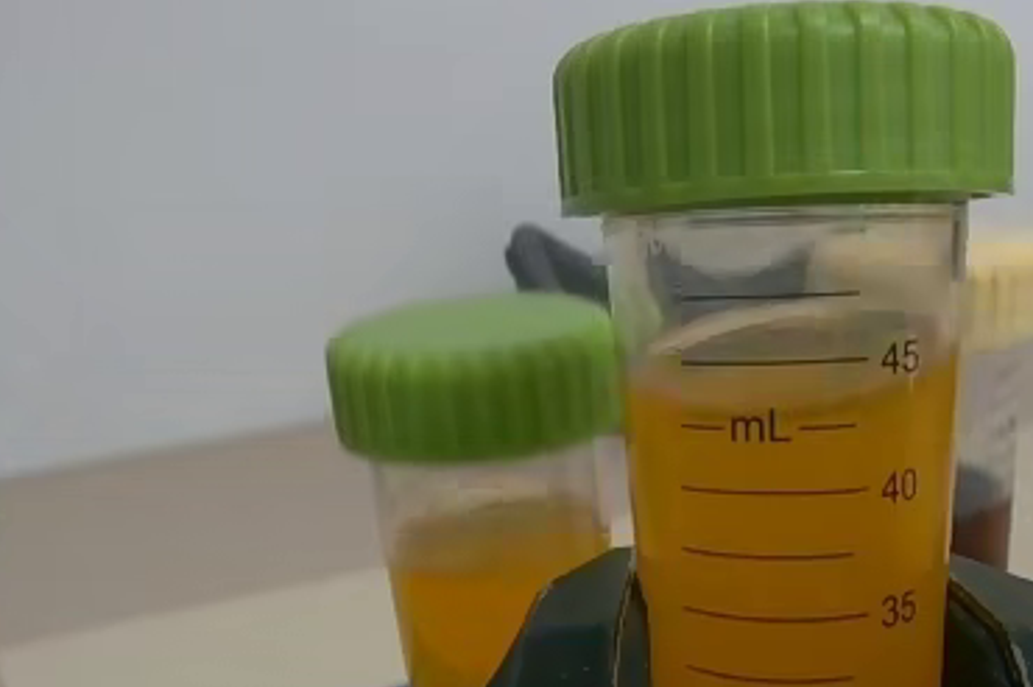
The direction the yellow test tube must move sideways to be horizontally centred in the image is left.
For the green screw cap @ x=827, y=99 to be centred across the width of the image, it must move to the left.
